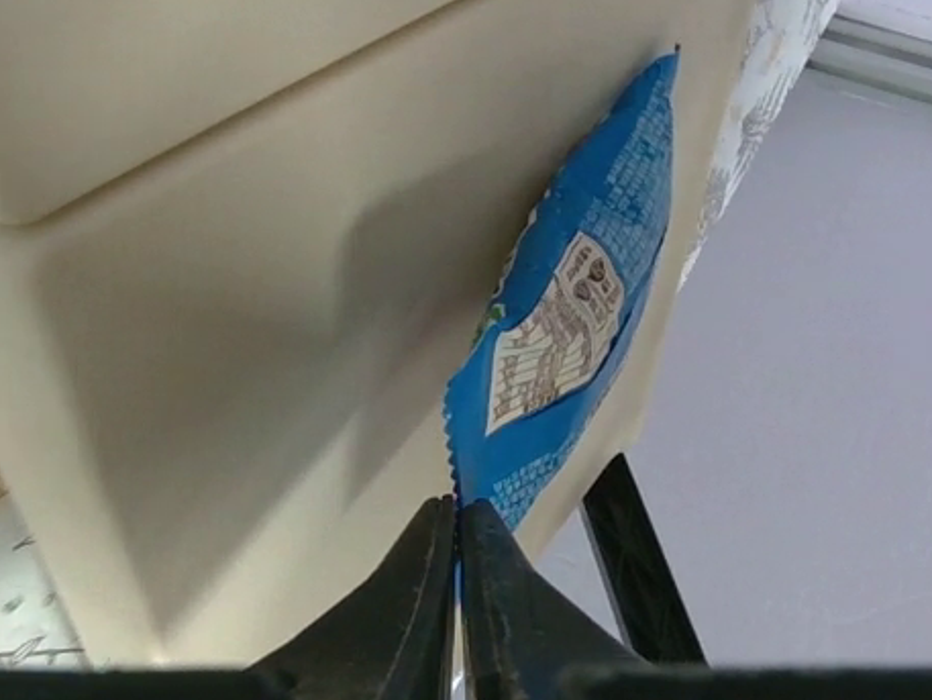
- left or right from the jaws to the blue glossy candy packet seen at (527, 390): right
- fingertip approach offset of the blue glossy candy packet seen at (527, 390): 0.8 in
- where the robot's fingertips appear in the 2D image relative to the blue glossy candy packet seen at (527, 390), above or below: below
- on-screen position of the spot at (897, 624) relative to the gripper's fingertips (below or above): below
